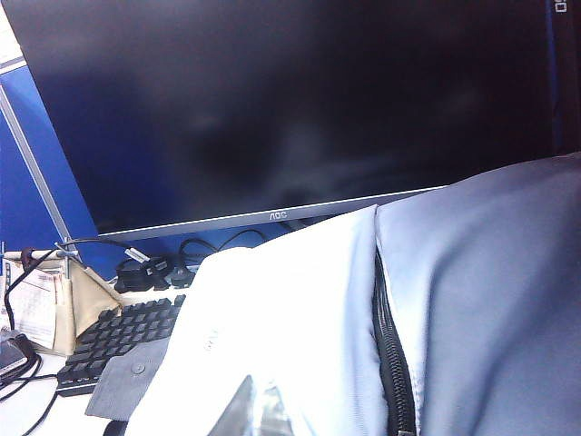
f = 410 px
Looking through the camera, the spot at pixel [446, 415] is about 0.21 m away.
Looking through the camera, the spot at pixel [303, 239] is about 0.38 m away.
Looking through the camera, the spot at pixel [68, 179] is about 0.76 m away.
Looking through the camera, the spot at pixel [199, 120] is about 0.53 m away.
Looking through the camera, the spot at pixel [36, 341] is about 0.63 m away.
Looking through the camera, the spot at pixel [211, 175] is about 0.56 m away.
